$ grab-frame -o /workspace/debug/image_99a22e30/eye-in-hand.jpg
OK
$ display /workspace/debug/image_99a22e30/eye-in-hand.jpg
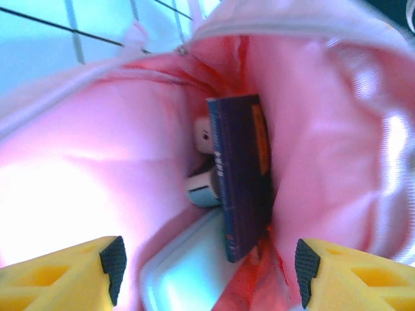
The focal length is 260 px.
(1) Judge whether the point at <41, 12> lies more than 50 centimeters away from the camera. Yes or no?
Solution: No.
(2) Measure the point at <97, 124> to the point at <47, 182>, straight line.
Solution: 7.7 centimeters.
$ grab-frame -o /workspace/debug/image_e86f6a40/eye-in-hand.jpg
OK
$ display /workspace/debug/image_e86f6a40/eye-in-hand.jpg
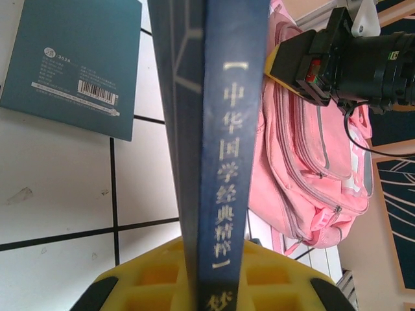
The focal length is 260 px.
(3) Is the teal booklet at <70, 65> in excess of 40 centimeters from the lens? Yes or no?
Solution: No.
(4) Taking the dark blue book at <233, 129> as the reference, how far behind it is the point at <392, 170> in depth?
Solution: 60.0 centimeters.
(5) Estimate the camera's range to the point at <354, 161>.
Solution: 44.9 centimeters.
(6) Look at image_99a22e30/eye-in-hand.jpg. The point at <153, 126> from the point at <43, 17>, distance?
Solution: 15.8 centimeters.
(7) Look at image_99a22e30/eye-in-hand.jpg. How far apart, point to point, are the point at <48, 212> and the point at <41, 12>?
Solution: 19.9 centimeters.
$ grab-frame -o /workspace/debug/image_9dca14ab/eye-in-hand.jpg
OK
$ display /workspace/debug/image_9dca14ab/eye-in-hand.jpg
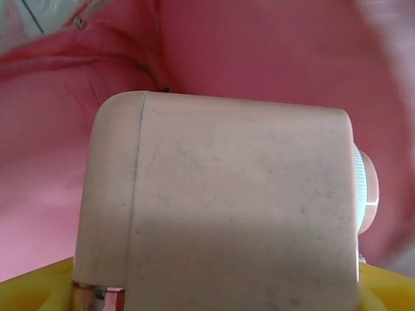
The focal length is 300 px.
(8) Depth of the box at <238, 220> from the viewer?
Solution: 6.2 centimeters.
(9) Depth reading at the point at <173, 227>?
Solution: 6.1 centimeters.
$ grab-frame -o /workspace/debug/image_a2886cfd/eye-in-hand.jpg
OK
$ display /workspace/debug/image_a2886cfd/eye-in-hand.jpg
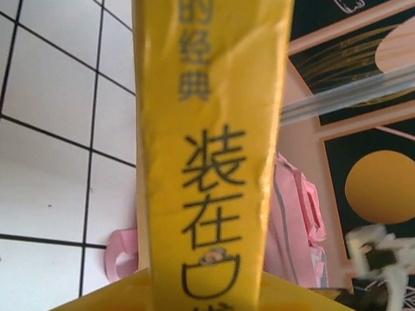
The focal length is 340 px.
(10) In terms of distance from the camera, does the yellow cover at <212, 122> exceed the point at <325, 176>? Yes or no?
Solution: No.
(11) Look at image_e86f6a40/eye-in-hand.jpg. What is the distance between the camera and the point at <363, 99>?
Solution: 22.7 centimeters.
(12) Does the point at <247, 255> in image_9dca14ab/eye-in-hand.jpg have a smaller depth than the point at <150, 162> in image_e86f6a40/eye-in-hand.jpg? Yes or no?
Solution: Yes.
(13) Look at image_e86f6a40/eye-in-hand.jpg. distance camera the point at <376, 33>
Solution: 25.2 centimeters.
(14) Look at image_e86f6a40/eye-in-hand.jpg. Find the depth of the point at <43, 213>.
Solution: 17.0 centimeters.
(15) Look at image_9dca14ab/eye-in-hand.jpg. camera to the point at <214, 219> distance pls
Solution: 6.2 centimeters.
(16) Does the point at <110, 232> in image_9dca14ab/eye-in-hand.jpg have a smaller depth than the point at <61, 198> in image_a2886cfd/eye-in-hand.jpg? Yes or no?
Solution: Yes.
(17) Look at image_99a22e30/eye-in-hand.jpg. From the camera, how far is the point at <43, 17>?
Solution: 25.7 centimeters.
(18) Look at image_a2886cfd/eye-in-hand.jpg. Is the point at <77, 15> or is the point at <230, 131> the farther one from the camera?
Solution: The point at <77, 15>.
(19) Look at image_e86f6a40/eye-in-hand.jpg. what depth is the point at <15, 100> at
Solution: 15.9 centimeters.
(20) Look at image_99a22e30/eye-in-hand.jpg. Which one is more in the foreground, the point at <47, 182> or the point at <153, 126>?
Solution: The point at <47, 182>.
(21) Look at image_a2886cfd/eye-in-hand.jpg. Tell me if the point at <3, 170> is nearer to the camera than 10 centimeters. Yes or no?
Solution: No.
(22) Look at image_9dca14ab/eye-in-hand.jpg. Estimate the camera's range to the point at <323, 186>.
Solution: 6.6 centimeters.
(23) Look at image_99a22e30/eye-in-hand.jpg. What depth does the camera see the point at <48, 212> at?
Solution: 22.3 centimeters.
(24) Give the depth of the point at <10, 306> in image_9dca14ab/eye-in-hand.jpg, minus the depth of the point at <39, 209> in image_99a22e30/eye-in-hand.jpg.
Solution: -15.9 centimeters.
